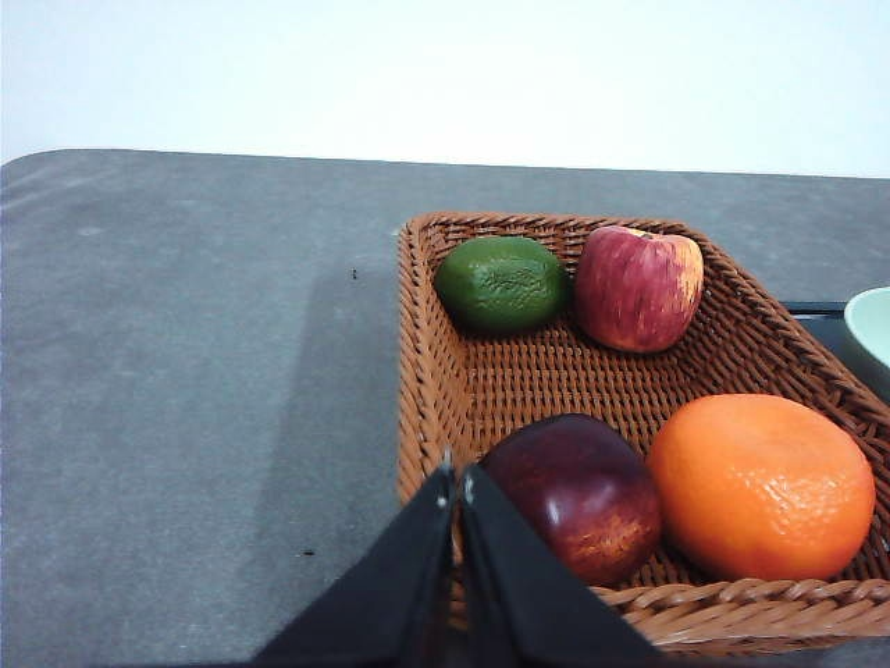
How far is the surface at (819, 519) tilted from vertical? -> 47°
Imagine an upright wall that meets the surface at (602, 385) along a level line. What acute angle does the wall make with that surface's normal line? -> 1°
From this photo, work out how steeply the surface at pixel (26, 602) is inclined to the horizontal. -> 0°
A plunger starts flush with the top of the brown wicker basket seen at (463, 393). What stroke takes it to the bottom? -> 55mm
